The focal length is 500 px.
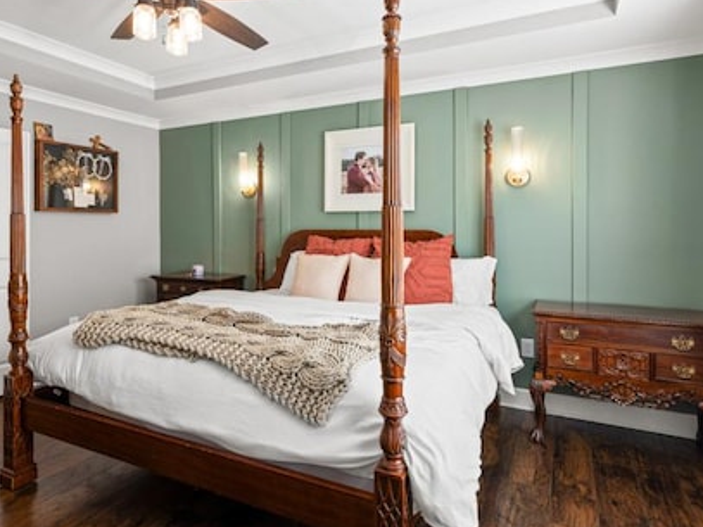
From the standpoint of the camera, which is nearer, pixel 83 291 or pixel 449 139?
pixel 449 139

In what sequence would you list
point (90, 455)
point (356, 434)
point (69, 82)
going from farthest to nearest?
point (69, 82) → point (90, 455) → point (356, 434)

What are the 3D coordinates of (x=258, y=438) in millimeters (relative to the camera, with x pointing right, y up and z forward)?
(-324, -598, 1746)

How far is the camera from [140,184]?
4894 mm

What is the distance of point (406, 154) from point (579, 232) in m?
1.34

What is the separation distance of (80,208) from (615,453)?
437cm

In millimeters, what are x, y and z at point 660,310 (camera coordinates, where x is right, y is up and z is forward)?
(1839, -270, 3077)

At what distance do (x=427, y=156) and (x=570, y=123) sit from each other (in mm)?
997

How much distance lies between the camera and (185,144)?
4891 millimetres

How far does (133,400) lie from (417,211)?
2499 mm

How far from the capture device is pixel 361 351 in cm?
192

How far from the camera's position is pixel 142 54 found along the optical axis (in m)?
3.58

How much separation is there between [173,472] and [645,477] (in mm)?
2246

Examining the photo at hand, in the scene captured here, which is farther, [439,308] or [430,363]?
[439,308]

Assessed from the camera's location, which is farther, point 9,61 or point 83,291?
point 83,291

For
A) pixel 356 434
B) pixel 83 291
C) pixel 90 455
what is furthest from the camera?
pixel 83 291

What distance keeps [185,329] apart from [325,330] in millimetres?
616

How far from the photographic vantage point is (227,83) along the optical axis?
3.87 m

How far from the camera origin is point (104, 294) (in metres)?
4.60

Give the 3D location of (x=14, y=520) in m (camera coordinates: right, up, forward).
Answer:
(-1.41, -1.07, 2.10)

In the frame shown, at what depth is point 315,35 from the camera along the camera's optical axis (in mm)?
3284

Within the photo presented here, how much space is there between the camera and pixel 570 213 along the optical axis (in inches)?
134

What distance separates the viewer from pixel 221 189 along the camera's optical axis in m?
4.73
